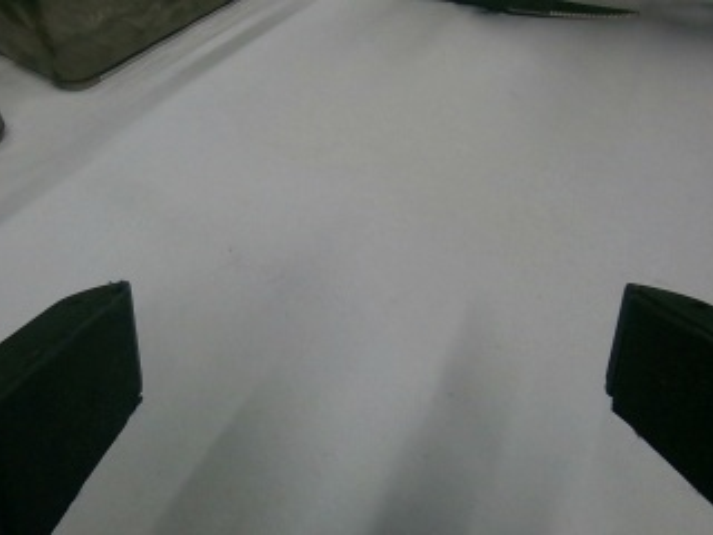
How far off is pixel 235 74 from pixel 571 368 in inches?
7.16

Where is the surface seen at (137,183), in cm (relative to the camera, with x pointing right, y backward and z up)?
(-7.9, -16.9, 3.0)

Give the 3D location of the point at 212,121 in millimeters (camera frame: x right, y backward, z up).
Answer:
(-59, -195, 60)

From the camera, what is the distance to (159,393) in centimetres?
12.6

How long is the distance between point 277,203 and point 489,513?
0.382 ft

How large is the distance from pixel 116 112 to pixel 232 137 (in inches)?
1.91

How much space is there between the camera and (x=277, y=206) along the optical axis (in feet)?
0.567

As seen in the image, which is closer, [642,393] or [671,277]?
[642,393]

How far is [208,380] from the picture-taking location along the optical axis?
0.428ft

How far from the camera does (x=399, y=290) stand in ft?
0.522

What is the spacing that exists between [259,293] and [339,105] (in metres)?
0.105

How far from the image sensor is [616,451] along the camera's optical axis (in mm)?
138

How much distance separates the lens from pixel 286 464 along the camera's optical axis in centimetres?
12.1

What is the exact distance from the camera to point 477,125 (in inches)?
8.69

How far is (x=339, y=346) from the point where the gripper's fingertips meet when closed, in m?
0.034

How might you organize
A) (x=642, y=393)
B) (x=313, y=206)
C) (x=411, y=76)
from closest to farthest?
(x=642, y=393) < (x=313, y=206) < (x=411, y=76)

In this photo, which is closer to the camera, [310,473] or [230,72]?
[310,473]

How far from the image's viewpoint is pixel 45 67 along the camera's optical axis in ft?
0.618

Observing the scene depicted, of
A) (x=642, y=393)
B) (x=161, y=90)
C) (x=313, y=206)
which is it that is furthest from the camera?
(x=161, y=90)

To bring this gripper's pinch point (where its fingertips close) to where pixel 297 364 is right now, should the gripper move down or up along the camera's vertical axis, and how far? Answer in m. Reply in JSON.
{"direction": "down", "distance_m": 0.020}

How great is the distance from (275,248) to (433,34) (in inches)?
6.90

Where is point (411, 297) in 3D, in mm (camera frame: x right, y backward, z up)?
(17, -158, -10)

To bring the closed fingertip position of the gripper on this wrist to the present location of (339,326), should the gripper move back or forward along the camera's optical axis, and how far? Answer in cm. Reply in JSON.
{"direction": "forward", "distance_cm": 3.4}

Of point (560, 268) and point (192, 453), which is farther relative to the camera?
point (560, 268)

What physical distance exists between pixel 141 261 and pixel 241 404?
0.058 metres

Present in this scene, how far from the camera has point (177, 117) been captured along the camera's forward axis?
7.62 inches

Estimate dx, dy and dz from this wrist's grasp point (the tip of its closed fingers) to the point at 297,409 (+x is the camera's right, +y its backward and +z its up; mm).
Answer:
(-19, -16, -31)
